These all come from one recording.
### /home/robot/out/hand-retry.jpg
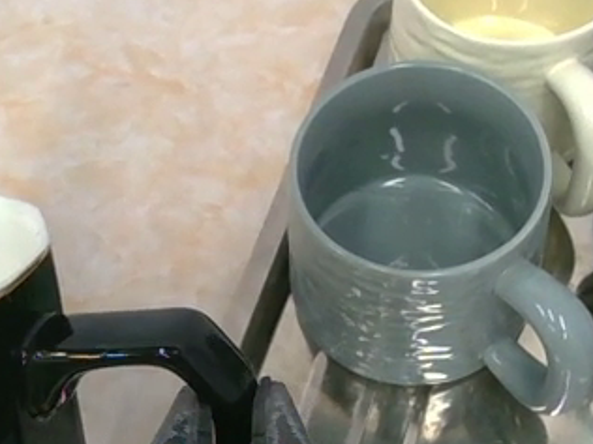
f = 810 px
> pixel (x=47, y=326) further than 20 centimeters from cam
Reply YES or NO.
NO.
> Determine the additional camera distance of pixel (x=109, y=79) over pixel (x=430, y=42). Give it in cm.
About 11.1 centimeters.
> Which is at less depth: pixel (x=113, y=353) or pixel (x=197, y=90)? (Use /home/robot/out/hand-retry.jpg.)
Pixel (x=113, y=353).
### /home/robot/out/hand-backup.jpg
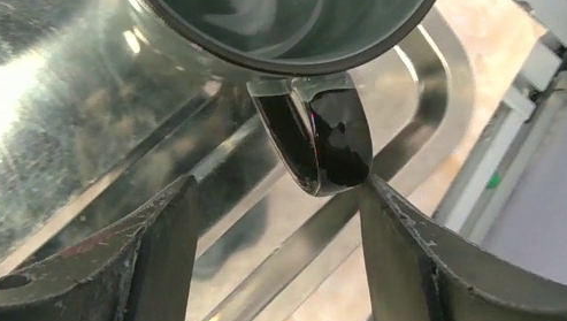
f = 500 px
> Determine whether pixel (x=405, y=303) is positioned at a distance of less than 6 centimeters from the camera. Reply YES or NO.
NO.
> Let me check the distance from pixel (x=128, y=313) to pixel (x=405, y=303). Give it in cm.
About 4.9 centimeters.
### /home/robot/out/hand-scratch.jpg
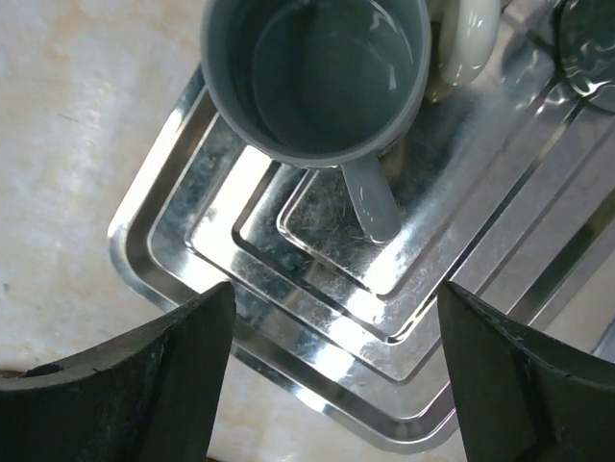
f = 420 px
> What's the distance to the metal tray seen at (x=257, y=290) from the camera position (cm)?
About 27.7 centimeters.
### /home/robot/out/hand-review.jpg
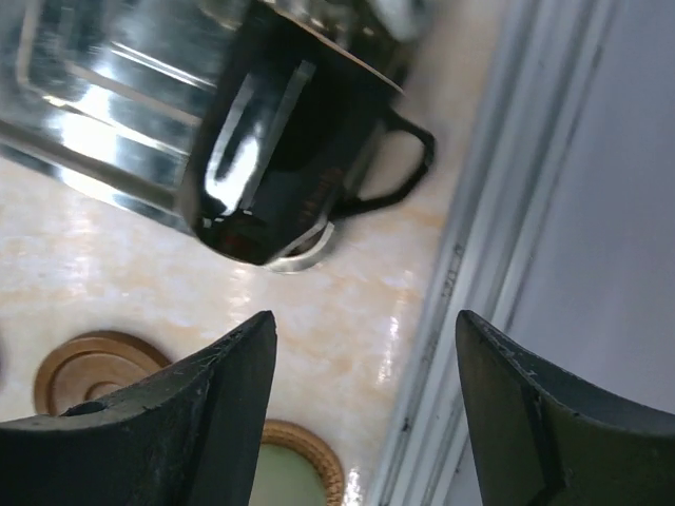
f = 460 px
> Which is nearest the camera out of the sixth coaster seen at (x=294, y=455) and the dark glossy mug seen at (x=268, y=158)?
The dark glossy mug.
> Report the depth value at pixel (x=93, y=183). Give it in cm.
About 29.7 centimeters.
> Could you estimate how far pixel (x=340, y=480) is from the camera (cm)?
About 32.5 centimeters.
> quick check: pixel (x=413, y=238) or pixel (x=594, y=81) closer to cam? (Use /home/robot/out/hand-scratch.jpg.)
Pixel (x=594, y=81).
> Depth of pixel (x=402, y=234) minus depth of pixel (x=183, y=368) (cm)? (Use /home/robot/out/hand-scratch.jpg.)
About 15.3 centimeters.
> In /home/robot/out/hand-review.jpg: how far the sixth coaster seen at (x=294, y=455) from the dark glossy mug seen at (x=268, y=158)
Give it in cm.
About 20.9 centimeters.
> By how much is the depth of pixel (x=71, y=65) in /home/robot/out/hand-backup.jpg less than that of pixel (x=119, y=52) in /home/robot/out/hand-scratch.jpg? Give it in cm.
7.7 centimeters.
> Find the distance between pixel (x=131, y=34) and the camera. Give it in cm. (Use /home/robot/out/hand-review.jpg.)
About 27.3 centimeters.
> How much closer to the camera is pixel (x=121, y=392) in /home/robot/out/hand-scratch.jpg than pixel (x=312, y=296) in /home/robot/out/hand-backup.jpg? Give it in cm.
14.2 centimeters.
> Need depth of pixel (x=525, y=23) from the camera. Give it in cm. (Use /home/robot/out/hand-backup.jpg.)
About 23.3 centimeters.
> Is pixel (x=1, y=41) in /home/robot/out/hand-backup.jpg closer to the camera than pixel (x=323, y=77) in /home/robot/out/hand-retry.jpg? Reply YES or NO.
YES.
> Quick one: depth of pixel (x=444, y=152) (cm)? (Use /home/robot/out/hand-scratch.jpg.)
About 24.1 centimeters.
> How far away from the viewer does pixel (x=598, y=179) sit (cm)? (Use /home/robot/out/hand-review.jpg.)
About 27.0 centimeters.
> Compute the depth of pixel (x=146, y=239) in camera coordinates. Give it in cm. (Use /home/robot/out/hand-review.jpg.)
About 30.5 centimeters.
